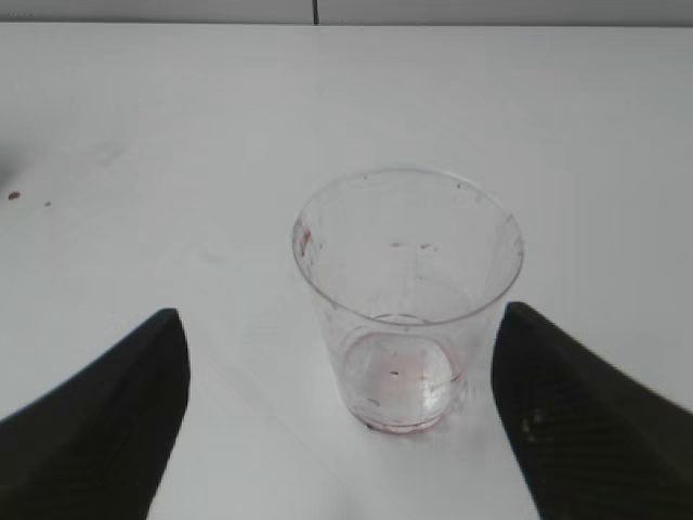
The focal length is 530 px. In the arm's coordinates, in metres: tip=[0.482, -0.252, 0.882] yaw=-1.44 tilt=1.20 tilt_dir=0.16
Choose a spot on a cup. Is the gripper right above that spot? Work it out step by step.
Cup: pixel (408, 293)
Where the gripper would land: (362, 507)
Error right in the image ≈ 0.027 m
Error up in the image ≈ 0.094 m
Image right, in the arm's axes = (cos(yaw), sin(yaw)) = (cos(-1.44), sin(-1.44)) = (0.130, -0.991)
Image up, in the arm's axes = (-sin(yaw), cos(yaw)) = (0.991, 0.130)
Move = error right · image right + error up · image up = 0.027 · (0.130, -0.991) + 0.094 · (0.991, 0.130) = (0.097, -0.015) m
Target = tip + move = (0.482, -0.252) + (0.097, -0.015) = (0.579, -0.267) m
Length of the move = √(0.097² + (-0.015)²) = 0.098 m
Lined up (within 0.02 m)? 0.098 ≥ 0.02, so no
